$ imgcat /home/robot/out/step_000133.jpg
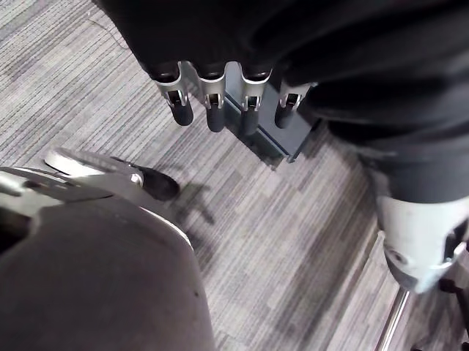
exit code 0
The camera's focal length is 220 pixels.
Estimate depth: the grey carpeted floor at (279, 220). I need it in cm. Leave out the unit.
65.4

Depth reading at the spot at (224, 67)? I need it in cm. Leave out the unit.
11.3

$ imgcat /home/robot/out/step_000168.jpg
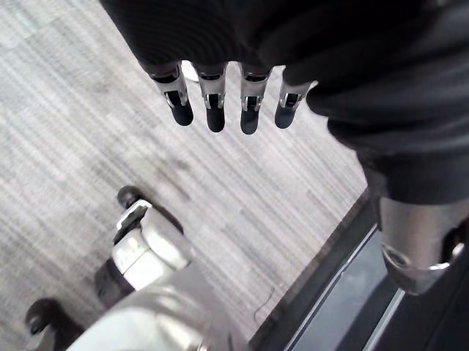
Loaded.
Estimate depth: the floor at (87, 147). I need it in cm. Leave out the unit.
51.1

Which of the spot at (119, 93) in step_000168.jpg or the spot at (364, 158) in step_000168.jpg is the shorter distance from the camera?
spot at (364, 158) in step_000168.jpg

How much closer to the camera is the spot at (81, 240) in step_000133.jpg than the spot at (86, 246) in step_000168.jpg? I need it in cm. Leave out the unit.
39.4

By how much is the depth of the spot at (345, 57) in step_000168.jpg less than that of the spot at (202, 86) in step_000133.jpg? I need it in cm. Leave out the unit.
7.6

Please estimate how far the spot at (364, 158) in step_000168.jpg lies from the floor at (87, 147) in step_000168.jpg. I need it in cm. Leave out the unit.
59.1

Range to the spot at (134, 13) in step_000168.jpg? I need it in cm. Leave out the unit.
6.4

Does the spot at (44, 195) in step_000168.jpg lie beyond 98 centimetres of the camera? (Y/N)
N

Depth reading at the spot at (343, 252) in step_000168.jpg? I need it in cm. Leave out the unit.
57.6

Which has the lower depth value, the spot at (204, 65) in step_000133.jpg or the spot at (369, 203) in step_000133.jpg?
spot at (204, 65) in step_000133.jpg

